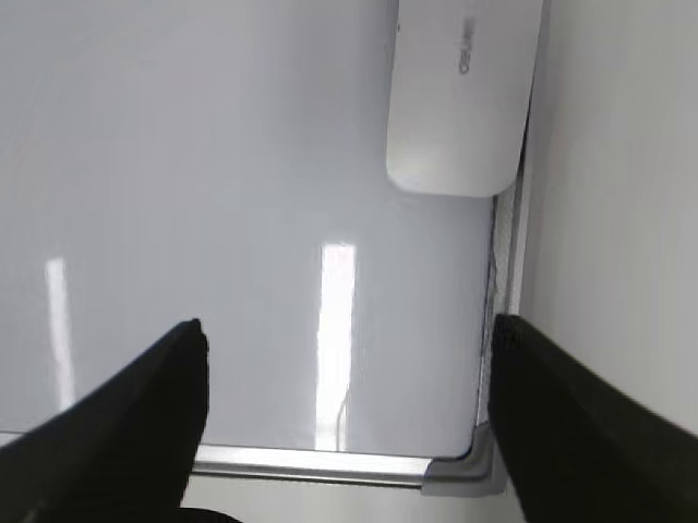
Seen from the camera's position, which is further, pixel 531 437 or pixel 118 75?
pixel 118 75

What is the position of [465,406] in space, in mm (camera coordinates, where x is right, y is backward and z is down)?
(63, -300, 92)

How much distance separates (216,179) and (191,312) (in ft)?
0.253

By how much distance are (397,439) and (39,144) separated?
257mm

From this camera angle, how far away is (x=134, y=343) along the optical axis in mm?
310

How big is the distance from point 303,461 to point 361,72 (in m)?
0.221

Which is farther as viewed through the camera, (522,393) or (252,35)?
(252,35)

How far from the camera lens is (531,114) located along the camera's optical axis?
27.5 cm

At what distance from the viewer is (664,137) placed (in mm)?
274

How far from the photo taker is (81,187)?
296 mm

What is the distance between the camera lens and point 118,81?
284mm

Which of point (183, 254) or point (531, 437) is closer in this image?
point (531, 437)

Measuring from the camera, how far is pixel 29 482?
6.5 cm

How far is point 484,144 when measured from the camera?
0.241 meters

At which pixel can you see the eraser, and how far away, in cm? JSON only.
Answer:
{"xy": [464, 94], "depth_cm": 23.8}

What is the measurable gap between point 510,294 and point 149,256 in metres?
0.198

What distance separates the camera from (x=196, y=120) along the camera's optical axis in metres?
0.285

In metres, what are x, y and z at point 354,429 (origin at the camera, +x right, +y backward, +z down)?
(0.002, -0.308, 0.108)
